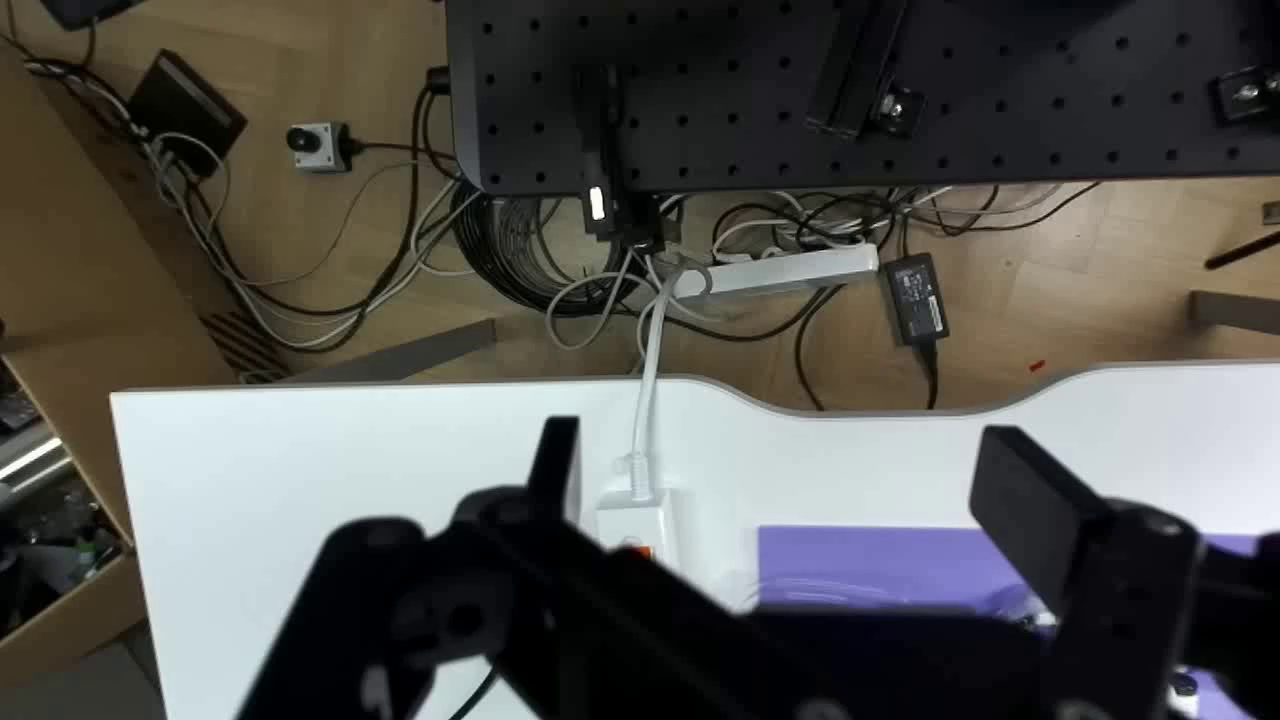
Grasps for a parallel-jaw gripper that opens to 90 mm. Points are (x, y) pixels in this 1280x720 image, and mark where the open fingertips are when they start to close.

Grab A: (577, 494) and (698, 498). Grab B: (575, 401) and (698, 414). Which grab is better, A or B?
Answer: A

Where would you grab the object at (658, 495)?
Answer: [[583, 497], [689, 486]]

